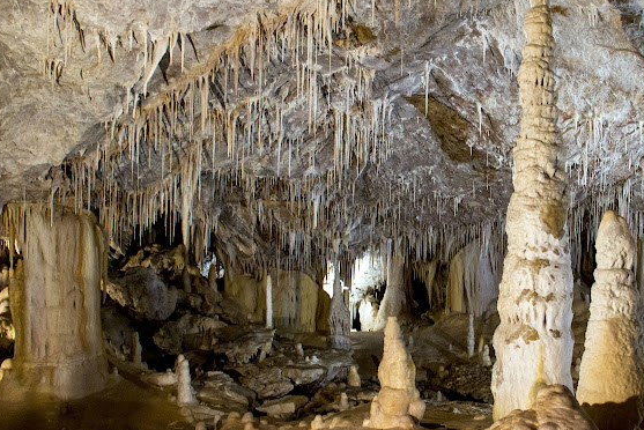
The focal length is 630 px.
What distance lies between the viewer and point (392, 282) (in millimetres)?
24452

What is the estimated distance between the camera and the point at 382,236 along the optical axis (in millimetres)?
19870

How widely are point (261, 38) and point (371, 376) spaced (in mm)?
13299

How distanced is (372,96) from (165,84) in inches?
138

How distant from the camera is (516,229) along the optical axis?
734 cm

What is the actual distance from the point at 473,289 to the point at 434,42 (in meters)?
14.2

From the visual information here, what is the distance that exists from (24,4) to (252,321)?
16.3 m

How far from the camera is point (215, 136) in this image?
10.8 m

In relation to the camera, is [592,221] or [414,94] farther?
[592,221]

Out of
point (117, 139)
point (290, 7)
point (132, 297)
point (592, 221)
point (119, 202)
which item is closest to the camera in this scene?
point (290, 7)

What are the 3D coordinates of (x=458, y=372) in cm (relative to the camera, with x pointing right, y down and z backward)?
(403, 467, -1826)

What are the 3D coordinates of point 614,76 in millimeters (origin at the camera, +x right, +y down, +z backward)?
(4503, -2132, -9525)

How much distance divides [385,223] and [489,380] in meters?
5.38

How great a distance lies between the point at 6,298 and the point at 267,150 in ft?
36.3

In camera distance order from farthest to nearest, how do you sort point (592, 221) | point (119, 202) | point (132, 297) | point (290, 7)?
point (132, 297) → point (592, 221) → point (119, 202) → point (290, 7)

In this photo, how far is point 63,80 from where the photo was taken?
8.35 metres

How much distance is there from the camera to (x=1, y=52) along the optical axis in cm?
777

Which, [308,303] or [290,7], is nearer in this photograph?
[290,7]

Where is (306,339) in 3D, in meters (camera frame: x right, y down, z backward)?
(-0.50, 4.27, -21.67)

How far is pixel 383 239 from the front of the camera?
2030cm

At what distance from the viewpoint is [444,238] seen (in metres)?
19.3

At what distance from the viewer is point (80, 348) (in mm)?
11802

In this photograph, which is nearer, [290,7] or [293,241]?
[290,7]
